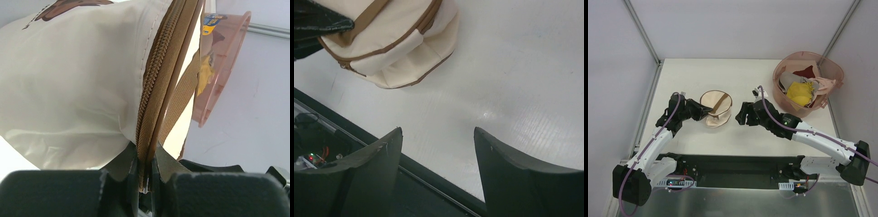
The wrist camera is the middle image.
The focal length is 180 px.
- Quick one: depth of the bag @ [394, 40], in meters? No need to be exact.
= 0.19
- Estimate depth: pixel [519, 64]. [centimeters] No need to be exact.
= 31
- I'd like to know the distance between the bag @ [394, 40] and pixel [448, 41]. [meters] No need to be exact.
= 0.11
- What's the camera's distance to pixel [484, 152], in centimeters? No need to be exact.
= 12
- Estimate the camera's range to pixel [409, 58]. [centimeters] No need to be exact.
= 24
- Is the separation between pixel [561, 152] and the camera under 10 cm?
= No.
